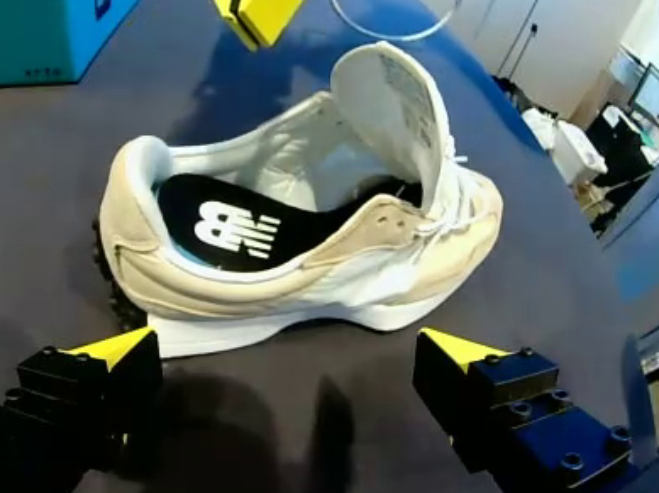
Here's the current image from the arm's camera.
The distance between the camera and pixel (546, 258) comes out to 33.6 centimetres.
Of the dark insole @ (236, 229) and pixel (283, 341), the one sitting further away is pixel (283, 341).
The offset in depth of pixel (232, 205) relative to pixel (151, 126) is -10.3 centimetres.
